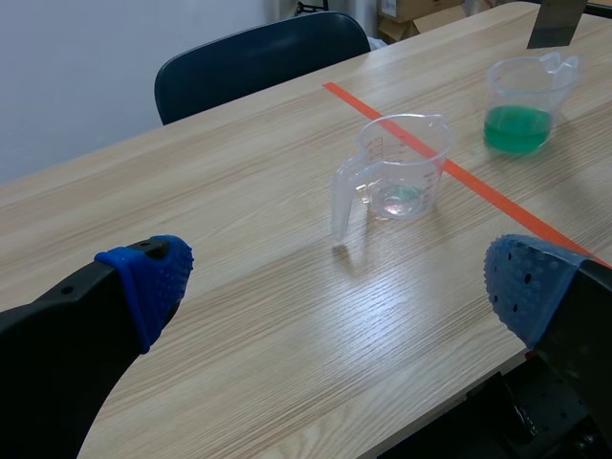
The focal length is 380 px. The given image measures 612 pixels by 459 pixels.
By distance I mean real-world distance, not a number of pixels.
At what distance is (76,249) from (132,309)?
1.455 feet

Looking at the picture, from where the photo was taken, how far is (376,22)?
7.809 feet

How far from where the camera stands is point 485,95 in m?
0.57

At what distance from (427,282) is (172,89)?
1.822 feet

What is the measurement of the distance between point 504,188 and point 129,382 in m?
0.43

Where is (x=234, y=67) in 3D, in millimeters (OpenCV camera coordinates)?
(-140, -319, 702)

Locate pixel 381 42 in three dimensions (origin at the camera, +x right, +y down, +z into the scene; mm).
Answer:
(437, -1187, 2272)

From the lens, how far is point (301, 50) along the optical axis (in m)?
0.74

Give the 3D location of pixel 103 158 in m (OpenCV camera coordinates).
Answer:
(-0.333, -0.128, 0.603)

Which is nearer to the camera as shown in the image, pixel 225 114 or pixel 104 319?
pixel 104 319

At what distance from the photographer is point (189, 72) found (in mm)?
672

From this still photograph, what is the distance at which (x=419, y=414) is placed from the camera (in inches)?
10.95

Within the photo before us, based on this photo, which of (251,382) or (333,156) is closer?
(251,382)

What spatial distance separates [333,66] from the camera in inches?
28.31

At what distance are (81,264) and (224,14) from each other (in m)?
1.43

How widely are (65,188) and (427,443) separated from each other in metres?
0.61

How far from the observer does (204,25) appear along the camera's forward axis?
53.65 inches

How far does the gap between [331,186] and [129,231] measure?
0.26 meters

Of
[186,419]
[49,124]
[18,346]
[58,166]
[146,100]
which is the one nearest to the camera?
[18,346]

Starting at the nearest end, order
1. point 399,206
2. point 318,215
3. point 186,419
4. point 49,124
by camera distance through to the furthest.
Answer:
point 186,419 < point 399,206 < point 318,215 < point 49,124

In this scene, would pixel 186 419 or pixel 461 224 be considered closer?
pixel 186 419

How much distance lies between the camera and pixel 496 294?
10.5cm

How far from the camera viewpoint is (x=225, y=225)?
0.45 m
